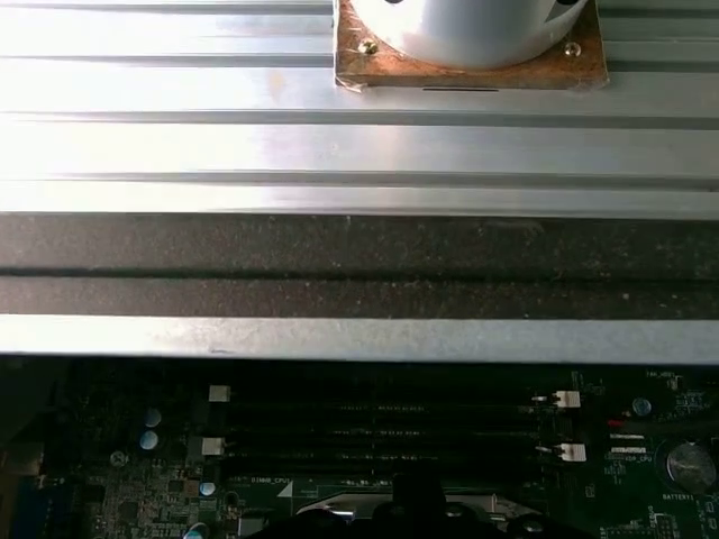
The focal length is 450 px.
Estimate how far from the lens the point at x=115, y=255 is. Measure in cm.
about 5.6 cm

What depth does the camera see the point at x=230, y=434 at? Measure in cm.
about 18.5 cm

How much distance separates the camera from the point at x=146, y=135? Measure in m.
about 0.252 m

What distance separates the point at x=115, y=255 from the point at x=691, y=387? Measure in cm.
about 23.4 cm

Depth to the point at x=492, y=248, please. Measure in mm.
about 56 mm

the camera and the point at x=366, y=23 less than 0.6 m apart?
yes

